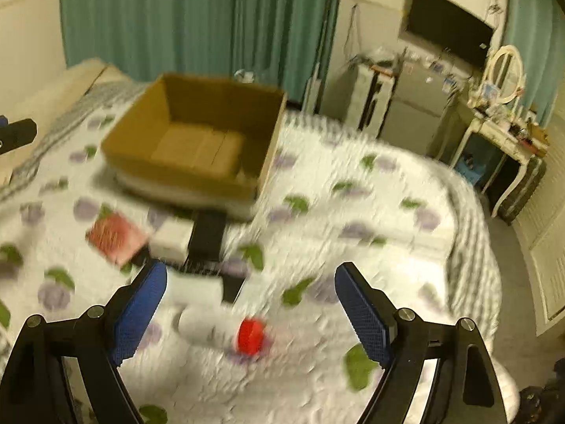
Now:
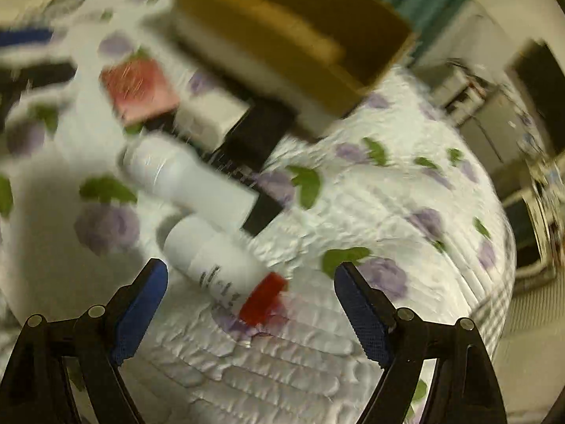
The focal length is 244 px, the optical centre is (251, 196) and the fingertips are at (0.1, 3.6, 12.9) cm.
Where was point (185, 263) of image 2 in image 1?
[193, 333]
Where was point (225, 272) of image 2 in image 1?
[219, 327]
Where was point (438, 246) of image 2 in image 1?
[376, 241]
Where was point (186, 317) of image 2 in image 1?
[212, 368]
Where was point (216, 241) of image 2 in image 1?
[208, 315]
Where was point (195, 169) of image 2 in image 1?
[177, 280]
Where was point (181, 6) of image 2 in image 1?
[114, 165]
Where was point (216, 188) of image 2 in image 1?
[195, 285]
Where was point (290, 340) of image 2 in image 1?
[278, 352]
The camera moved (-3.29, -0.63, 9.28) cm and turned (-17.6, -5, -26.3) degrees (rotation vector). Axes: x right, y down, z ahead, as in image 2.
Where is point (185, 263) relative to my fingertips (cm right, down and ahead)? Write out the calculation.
In image 1: (193, 333)
Lens distortion: too large to triangulate
Depth by eye: about 14.3 cm
Right of the camera: about -4.1 cm
Down from the camera: about 4.1 cm
From the fingertips = (right, down, depth) - fingertips = (-4.1, 4.1, 14.3) - (0.1, 3.6, 12.9) = (-4.2, 0.5, 1.4) cm
Would the fingertips close on that exact spot? maybe
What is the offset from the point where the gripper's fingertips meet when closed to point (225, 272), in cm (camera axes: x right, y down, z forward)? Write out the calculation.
In image 1: (219, 327)
Lens distortion: too large to triangulate
Depth by eye: about 13.1 cm
Right of the camera: about -1.5 cm
Down from the camera: about 4.2 cm
From the fingertips = (right, down, depth) - fingertips = (-1.5, 4.2, 13.1) - (0.1, 3.6, 12.9) = (-1.6, 0.6, 0.2) cm
Would the fingertips close on that exact spot? yes
